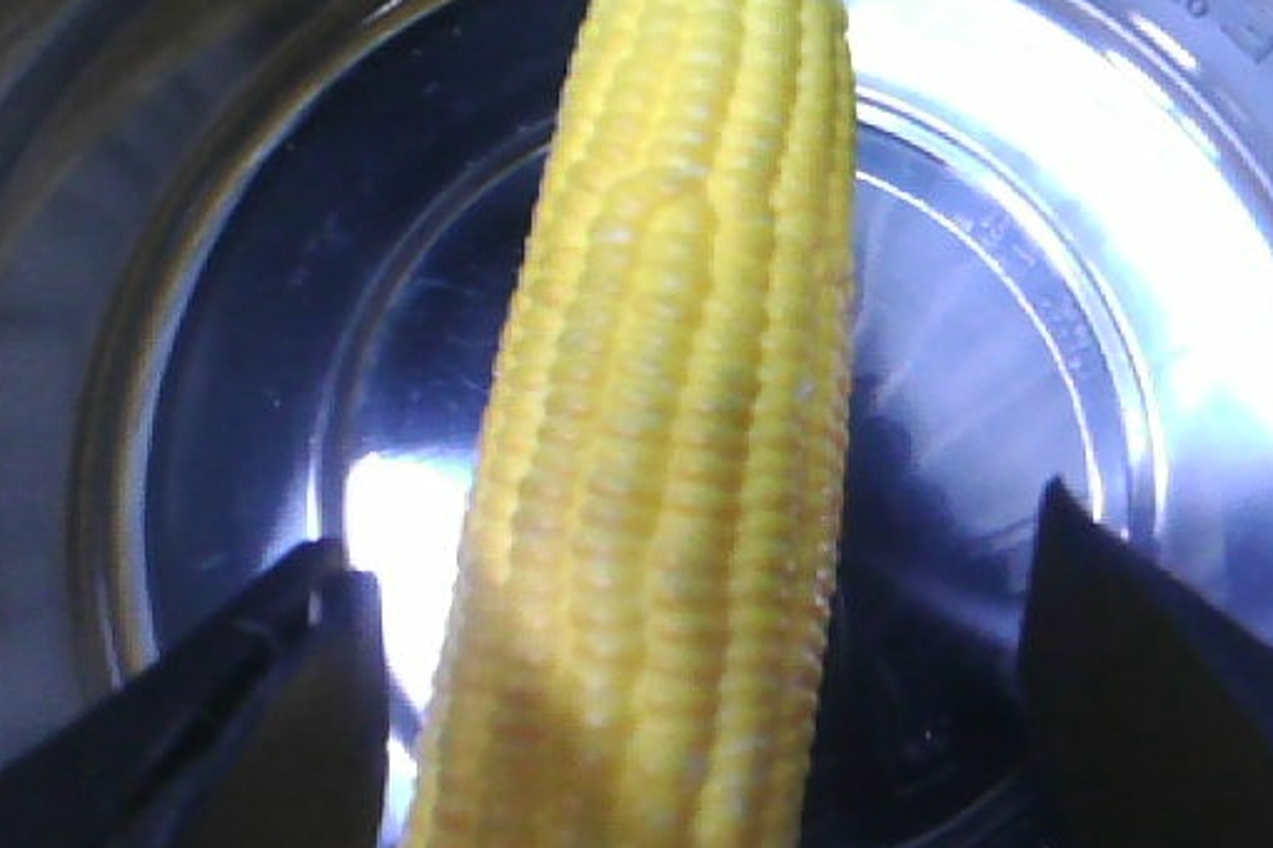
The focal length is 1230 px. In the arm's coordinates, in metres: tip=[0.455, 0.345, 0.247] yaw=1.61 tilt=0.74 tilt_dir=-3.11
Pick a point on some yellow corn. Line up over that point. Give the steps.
Yellow corn: pixel (682, 390)
Spot straight below the gripper: (704, 624)
Gap right in the image ≈ -0.002 m
Gap up in the image ≈ 0.023 m
Image right, in the arm's axes = (cos(yaw), sin(yaw)) = (cos(1.61), sin(1.61)) = (-0.039, 0.999)
Image up, in the arm's axes = (-sin(yaw), cos(yaw)) = (-0.999, -0.039)
Move = gap right × image right + gap up × image up = -0.002 × (-0.039, 0.999) + 0.023 × (-0.999, -0.039) = (-0.023, -0.003) m
New position = tip + move = (0.455, 0.345) + (-0.023, -0.003) = (0.432, 0.342) m
Length of the move = √((-0.023)² + (-0.003)²) = 0.023 m
Lined up before moving (within 0.02 m)? 0.023 ≥ 0.02, so no
